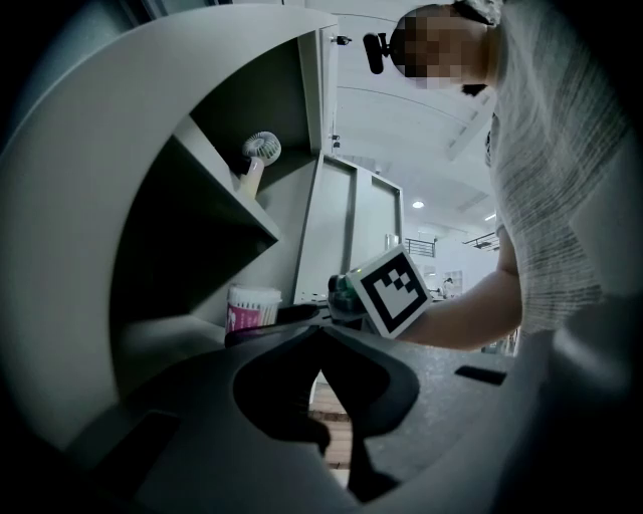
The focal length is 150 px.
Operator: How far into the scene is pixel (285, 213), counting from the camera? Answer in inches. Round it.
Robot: about 12 in
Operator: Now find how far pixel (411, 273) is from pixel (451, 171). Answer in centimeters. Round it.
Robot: about 255 cm
